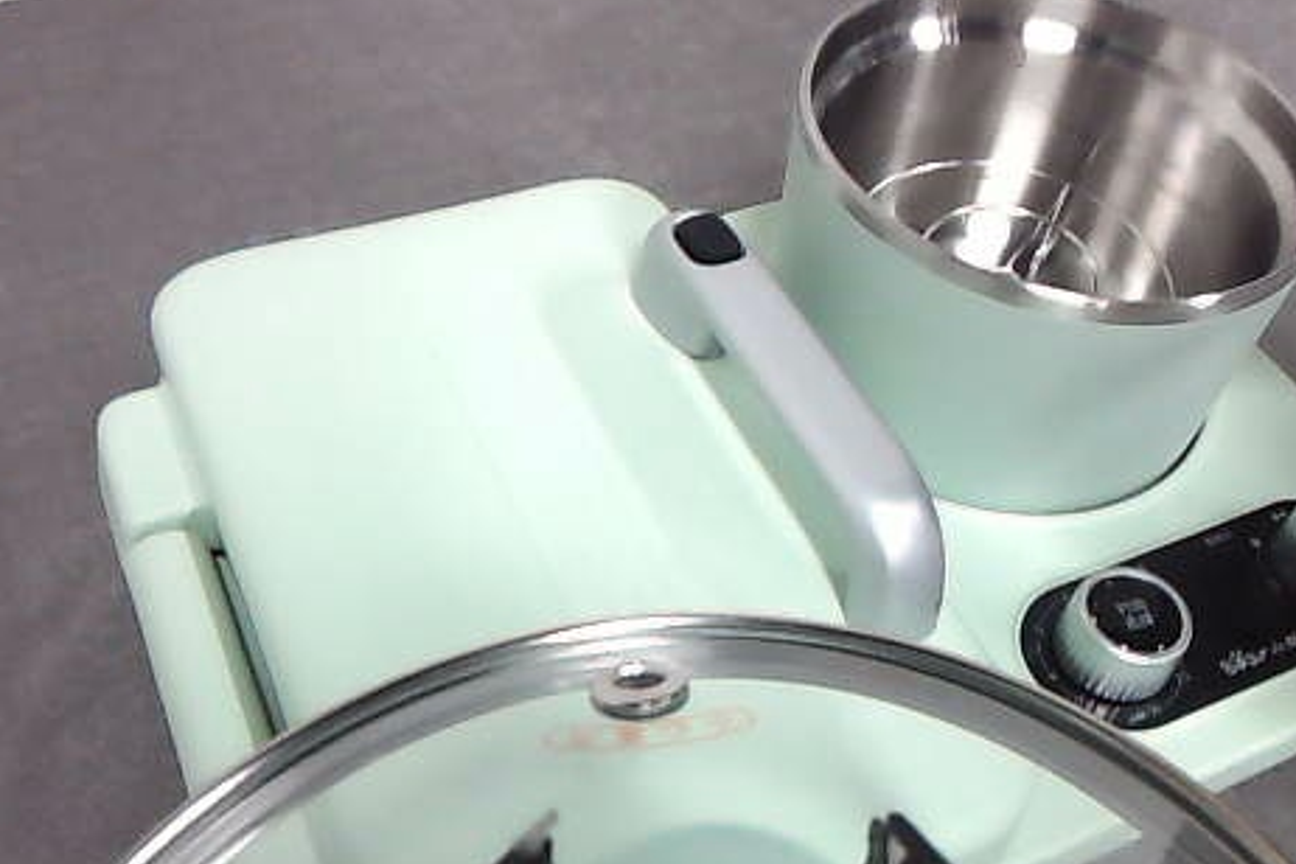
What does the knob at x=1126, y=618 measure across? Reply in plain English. Best guess: 3.3 cm.
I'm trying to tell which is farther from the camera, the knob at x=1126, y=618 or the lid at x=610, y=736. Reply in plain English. Looks like the knob.
